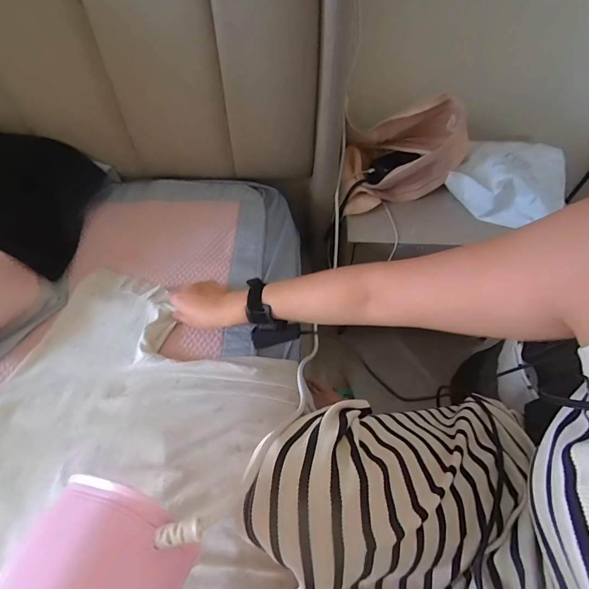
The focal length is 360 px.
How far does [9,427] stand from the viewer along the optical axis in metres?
0.461

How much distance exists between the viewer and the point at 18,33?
516 millimetres

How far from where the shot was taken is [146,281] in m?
0.596

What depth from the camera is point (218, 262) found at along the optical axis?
2.009ft

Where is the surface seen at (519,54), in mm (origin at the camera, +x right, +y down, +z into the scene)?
(365, -389, 580)

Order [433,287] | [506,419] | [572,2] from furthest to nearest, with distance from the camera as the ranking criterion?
[572,2]
[506,419]
[433,287]

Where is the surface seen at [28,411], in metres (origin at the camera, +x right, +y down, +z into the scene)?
(-0.351, 0.155, 0.472)

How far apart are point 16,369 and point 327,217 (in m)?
0.600

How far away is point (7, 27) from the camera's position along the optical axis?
510mm

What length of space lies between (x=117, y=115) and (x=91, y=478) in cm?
59.5

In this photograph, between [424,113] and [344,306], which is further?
[424,113]

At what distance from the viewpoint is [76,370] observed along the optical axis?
50.7 centimetres

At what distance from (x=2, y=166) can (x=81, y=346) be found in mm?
328

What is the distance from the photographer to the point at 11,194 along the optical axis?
1.929 feet

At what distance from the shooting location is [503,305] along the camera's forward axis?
0.880 ft

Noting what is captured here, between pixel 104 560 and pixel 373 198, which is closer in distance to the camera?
pixel 104 560

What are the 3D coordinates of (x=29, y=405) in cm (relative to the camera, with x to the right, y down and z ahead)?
(-35.4, 14.9, 47.7)

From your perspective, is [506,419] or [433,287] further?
[506,419]

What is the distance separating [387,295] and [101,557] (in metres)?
0.307

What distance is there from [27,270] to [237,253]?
32.1 centimetres

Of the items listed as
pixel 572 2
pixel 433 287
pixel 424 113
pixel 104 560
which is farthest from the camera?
pixel 424 113

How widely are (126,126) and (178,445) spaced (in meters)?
0.540

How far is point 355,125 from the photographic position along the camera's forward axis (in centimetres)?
77.9
